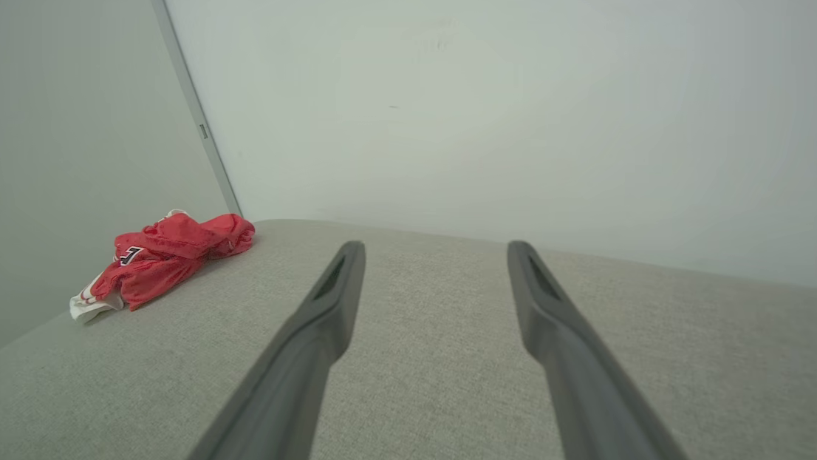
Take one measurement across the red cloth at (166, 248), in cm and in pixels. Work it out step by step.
Actual size ≈ 8.0 cm
Opposite edges: (153, 224), (183, 280)
Apparent size = √((183 − 153)² + (280 − 224)²) = 64 px
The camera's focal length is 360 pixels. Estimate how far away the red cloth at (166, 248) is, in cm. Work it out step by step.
Depth = focal length × actual size ÷ apparent size = 360 × 8.0 ÷ 64 = 45.0 cm
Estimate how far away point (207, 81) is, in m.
0.892
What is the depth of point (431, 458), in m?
0.214
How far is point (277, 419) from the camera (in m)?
0.061
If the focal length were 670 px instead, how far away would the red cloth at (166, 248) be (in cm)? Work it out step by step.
Depth = focal length × actual size ÷ apparent size = 670 × 8.0 ÷ 64 = 83.8 cm
